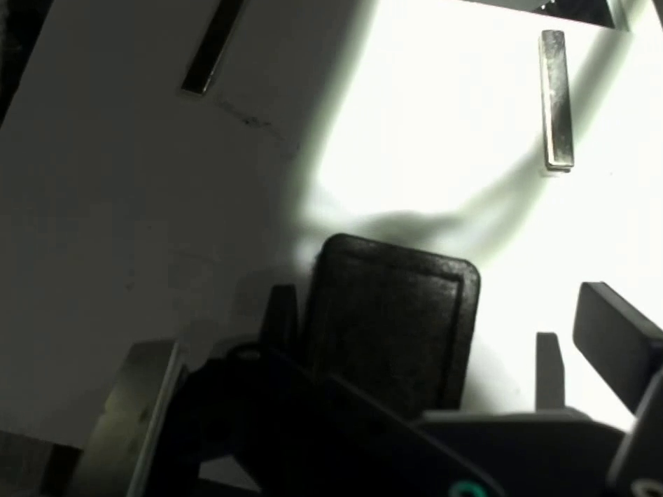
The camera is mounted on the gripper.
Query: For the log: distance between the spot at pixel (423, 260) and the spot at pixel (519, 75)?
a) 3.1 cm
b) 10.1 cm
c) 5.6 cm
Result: b) 10.1 cm
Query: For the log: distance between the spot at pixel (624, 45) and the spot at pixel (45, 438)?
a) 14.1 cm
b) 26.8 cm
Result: b) 26.8 cm
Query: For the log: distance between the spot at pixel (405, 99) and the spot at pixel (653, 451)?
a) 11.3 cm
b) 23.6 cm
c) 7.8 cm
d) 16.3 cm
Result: d) 16.3 cm
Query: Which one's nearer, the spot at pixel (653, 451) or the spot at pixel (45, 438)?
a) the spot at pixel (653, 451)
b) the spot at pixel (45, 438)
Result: a) the spot at pixel (653, 451)
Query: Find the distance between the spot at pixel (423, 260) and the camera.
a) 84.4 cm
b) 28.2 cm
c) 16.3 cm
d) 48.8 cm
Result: c) 16.3 cm
